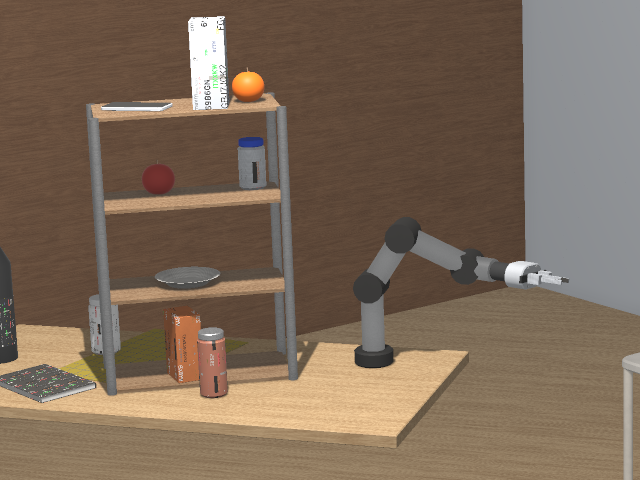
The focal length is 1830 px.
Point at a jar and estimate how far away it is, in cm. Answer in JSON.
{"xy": [251, 163], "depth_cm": 407.3}
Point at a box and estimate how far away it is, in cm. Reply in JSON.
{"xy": [182, 343], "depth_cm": 404.8}
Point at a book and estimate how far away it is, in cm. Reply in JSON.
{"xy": [45, 383], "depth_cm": 408.9}
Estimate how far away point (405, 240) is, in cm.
405.9
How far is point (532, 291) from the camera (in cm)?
790.0
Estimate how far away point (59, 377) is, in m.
4.13
